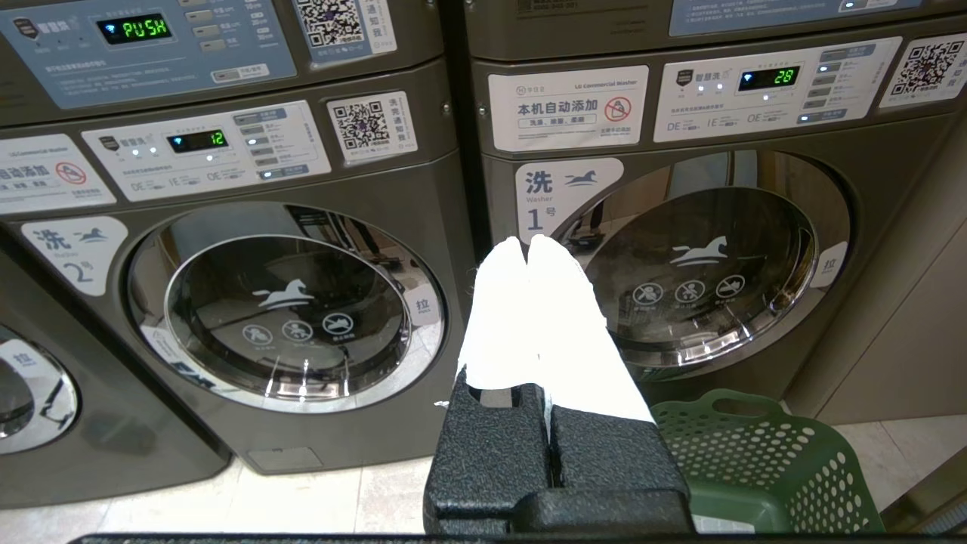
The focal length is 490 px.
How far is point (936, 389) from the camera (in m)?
1.183
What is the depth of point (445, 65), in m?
0.617
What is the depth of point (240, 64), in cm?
55.4
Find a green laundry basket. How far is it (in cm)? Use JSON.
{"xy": [770, 465], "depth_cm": 107.2}
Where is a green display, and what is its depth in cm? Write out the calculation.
Pixel: (142, 27)
Edges: (102, 33), (166, 24)
Apparent size = √((166 - 102)² + (33 - 24)²) = 65 px
True size ≈ 6.7 cm
Distance from the camera = focal length · true size / apparent size = 490 · 6.7 / 65 = 50.5 cm
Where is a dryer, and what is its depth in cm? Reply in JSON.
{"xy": [713, 163], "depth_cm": 67.4}
